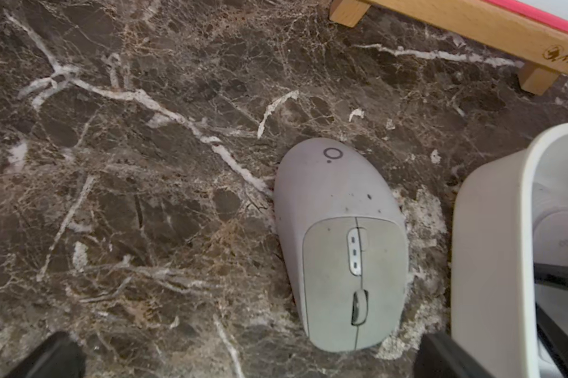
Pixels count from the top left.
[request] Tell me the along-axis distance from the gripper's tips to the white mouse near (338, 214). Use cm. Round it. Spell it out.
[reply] nine centimetres
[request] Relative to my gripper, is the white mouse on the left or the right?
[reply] right
